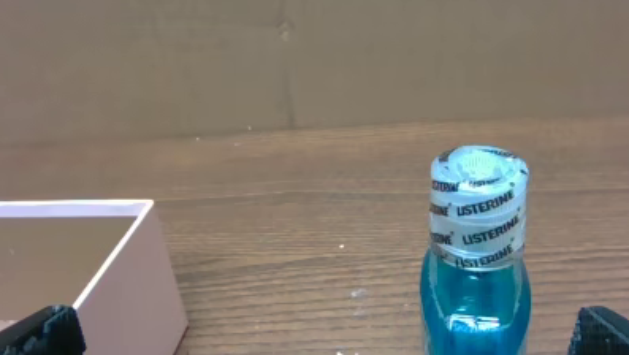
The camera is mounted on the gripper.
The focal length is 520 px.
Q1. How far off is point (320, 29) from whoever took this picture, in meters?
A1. 0.571

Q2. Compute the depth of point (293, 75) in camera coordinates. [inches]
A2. 23.7

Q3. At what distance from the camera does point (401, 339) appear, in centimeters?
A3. 33.0

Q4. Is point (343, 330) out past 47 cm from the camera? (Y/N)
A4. N

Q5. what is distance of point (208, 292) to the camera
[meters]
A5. 0.390

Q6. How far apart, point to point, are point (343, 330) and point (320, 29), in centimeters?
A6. 35.1

